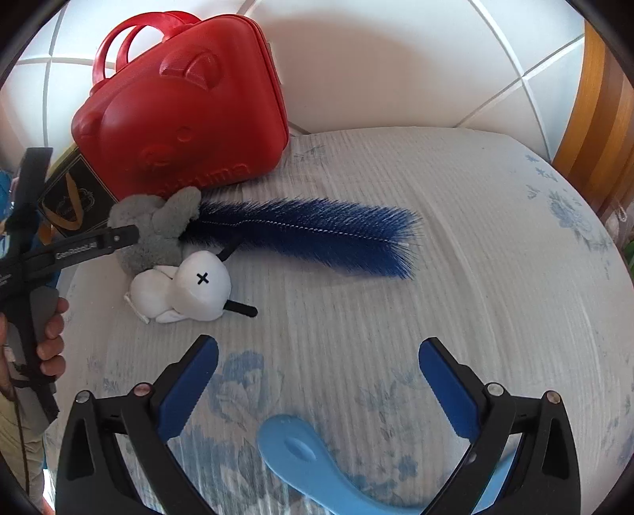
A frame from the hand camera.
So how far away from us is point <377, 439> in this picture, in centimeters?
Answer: Approx. 15 cm
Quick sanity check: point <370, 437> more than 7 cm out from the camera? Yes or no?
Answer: Yes
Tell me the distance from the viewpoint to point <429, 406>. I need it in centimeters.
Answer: Approx. 16 cm
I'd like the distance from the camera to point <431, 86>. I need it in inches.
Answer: Approx. 12 in
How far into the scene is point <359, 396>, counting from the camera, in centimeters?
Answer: Approx. 17 cm
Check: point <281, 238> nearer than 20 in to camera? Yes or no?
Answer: Yes
